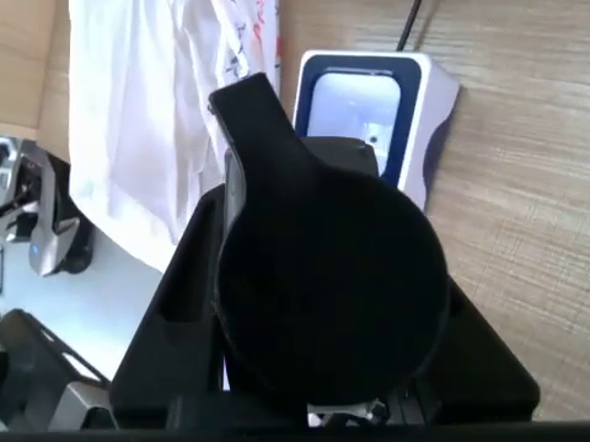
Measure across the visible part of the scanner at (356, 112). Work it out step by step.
True span ≈ 9.6 cm
Edge pixels: (297, 95), (434, 135)
Span in the image = √((434 − 297)² + (135 − 95)²) = 143 px
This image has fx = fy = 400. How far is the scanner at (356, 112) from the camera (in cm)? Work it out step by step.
Distance from the camera = focal length × true span ÷ span in the image = 400 × 9.6 ÷ 143 = 26.9 cm
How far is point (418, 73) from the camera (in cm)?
23.0
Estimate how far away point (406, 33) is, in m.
0.30
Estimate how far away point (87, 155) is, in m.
0.41
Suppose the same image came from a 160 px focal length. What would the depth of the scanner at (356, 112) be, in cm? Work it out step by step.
Distance from the camera = focal length × true span ÷ span in the image = 160 × 9.6 ÷ 143 = 10.7 cm
